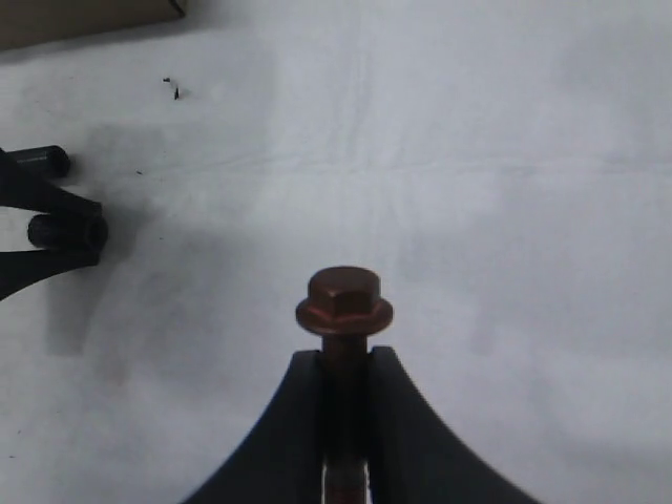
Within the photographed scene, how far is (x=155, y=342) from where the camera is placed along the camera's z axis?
24.6cm

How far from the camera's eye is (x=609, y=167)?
0.218 meters

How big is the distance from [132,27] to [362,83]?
125 millimetres

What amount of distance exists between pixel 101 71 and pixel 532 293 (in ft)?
0.771

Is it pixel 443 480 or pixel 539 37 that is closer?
pixel 443 480

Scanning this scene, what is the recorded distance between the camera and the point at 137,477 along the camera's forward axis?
239 mm

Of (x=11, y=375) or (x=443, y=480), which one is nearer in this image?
(x=443, y=480)

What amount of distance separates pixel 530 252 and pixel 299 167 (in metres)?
0.110

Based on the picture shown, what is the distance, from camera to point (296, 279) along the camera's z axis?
238mm

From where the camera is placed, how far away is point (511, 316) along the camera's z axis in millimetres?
218

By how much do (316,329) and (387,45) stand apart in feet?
0.585

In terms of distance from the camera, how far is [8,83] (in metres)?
0.276

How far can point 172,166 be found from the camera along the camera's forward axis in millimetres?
255

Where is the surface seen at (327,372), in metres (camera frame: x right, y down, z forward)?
(-0.003, 0.028, 0.103)

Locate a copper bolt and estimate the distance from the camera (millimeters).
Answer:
(345,300), 97 millimeters

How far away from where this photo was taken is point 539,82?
0.745 feet

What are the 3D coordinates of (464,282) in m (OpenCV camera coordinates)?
(0.054, 0.023, 0.223)

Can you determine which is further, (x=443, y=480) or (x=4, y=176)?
(x=4, y=176)
